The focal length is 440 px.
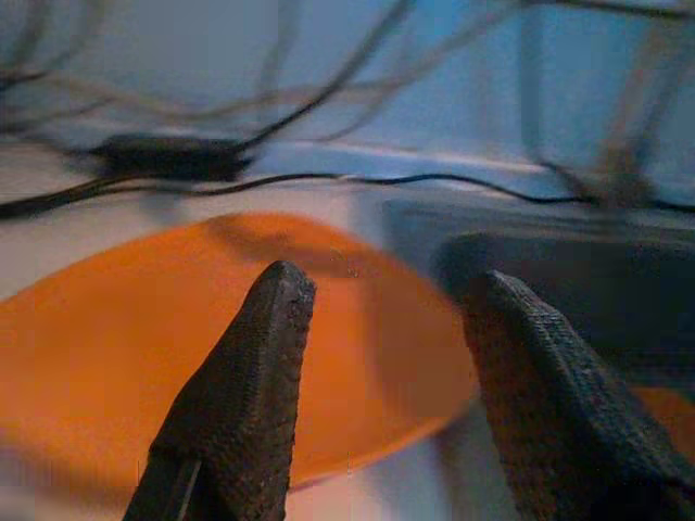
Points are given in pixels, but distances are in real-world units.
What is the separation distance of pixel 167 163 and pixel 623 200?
1.476 feet

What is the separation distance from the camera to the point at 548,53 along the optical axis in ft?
1.419

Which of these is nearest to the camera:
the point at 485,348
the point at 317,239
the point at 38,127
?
the point at 485,348

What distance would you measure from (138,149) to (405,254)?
0.265 m

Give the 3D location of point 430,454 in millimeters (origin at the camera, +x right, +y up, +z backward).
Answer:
(34, -82, -186)

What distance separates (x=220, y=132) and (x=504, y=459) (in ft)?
1.436

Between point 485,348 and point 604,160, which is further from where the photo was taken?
point 604,160

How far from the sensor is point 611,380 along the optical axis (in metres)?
0.063

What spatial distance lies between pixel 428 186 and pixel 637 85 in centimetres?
23.2

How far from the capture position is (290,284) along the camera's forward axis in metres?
0.093

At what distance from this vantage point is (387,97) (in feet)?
1.477

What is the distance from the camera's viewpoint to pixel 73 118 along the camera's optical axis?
43.6 centimetres

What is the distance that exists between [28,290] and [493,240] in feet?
1.192

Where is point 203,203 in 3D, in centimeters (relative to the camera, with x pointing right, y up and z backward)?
(-13.0, 5.2, -38.8)

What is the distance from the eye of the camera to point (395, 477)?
6.95 inches

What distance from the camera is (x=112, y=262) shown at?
0.860 feet

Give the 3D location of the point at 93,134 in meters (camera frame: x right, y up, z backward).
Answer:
(-0.258, 0.129, -0.438)

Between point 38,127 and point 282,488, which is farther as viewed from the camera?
point 38,127

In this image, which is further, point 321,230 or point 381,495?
point 321,230

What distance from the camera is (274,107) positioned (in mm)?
439

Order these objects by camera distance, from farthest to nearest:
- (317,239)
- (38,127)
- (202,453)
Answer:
(38,127), (317,239), (202,453)

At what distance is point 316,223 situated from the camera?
33.9 cm

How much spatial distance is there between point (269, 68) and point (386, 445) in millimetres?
373
